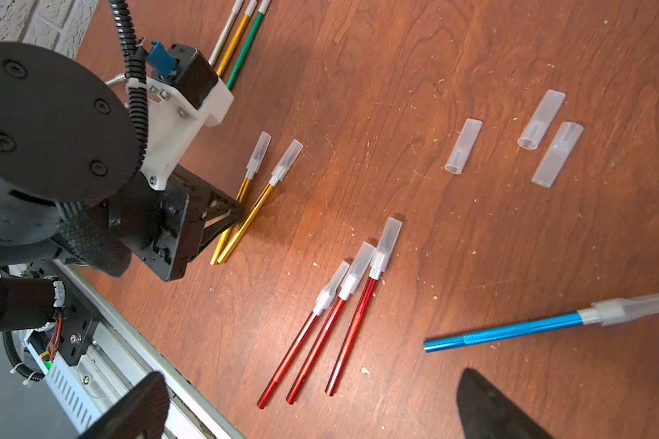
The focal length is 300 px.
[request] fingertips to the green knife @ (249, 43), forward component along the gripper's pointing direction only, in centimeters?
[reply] 33.4 centimeters forward.
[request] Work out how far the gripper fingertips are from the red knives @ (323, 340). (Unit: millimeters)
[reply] I estimate 158 millimeters.
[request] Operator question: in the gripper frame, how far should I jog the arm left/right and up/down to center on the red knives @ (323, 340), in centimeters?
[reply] The in-plane displacement from the gripper axis to the red knives @ (323, 340) amounts to 0.6 centimeters to the right and 10.7 centimeters down.
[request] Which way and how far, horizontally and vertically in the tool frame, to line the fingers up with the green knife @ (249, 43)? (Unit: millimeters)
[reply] Move 78 millimeters to the left and 101 millimeters up.
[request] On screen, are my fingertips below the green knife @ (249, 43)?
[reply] Yes.
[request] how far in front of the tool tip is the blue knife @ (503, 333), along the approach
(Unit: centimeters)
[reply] Around 8.2 centimeters forward.
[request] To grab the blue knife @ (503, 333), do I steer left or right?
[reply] I'm going with right.
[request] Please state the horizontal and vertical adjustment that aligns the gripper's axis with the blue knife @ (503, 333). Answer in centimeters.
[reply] The alignment correction needed for the blue knife @ (503, 333) in the tool frame is 12.2 centimeters to the right and 6.3 centimeters down.
